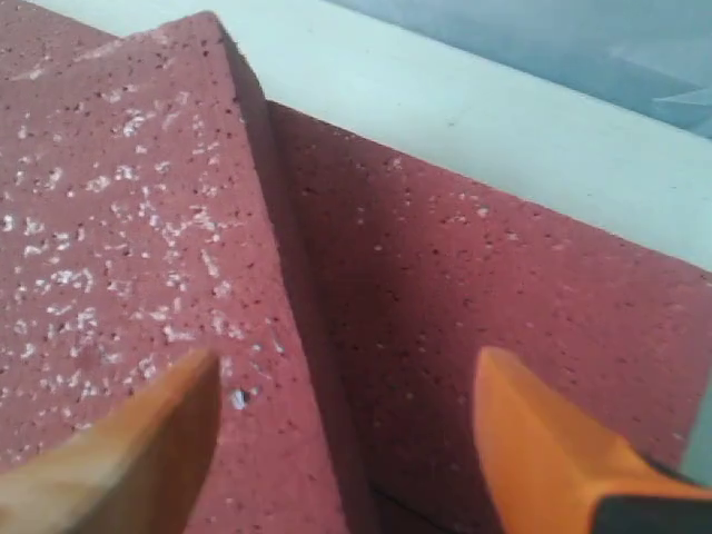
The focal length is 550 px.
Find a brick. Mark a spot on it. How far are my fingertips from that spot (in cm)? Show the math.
Where the fingertips would meet: at (352, 389), depth ≈ 12.0 cm
Brick: at (438, 266), depth ≈ 20.9 cm
Ahead = object depth - fingertip depth = 20.9 - 12.0 = 8.9 cm
Right of the fingertips ≈ 3.2 cm
Down from the fingertips ≈ -2.3 cm
Distance = sqrt(ahead^2 + right^2 + down^2) = sqrt(8.9^2 + 3.2^2 + (-2.3)^2) = 9.7 cm
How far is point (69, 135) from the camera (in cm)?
19.1
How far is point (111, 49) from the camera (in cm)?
19.7
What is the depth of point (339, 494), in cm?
14.9
